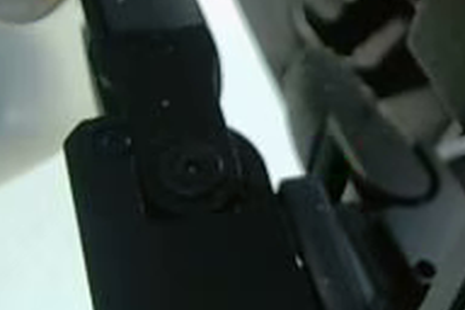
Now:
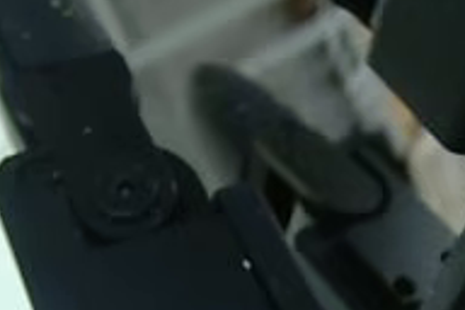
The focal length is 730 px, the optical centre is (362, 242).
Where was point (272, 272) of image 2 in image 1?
on the gripper
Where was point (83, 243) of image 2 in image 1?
on the gripper
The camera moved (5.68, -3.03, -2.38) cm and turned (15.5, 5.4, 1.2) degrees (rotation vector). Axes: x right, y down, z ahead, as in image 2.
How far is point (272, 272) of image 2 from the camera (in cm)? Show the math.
Same point in image 1: it moves with the camera, so can't triangulate
Depth: about 7.6 cm
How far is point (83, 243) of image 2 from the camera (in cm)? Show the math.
Same point in image 1: it moves with the camera, so can't triangulate
Depth: about 7.7 cm
